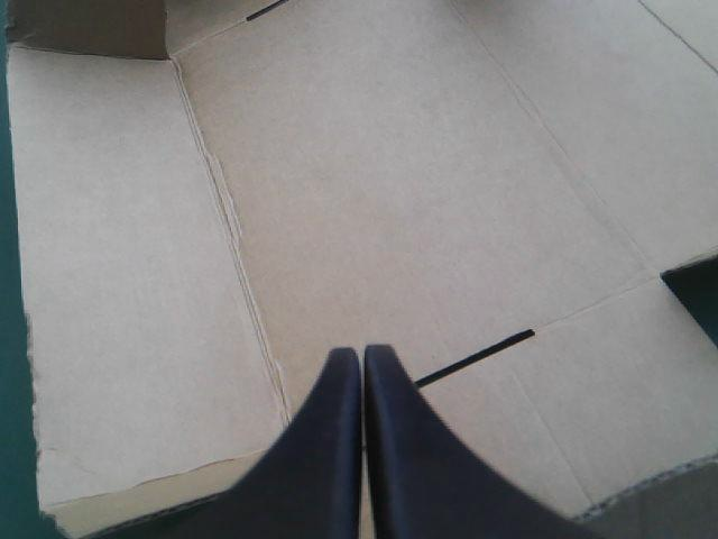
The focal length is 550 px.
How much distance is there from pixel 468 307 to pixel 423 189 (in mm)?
80

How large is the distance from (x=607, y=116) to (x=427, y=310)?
6.83 inches

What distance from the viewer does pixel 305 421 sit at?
86 mm

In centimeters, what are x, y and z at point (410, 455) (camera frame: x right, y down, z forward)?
(0.8, 2.9, 7.6)

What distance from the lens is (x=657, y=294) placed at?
0.940 feet

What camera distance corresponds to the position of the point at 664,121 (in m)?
0.343

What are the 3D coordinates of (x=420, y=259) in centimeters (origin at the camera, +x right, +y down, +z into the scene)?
(3.7, 1.0, 31.0)

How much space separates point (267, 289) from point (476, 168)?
0.144m

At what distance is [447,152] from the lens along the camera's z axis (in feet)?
1.135

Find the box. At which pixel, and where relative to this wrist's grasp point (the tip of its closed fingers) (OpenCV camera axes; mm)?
[393, 191], offset (22, -62, 215)

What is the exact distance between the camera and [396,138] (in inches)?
14.00

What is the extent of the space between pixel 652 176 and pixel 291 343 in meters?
0.226

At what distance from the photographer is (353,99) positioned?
37.8cm

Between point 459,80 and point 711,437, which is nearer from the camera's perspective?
point 711,437

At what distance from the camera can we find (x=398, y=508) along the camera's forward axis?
63 millimetres

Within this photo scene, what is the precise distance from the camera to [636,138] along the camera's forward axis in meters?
0.338

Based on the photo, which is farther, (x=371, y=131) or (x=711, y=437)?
(x=371, y=131)
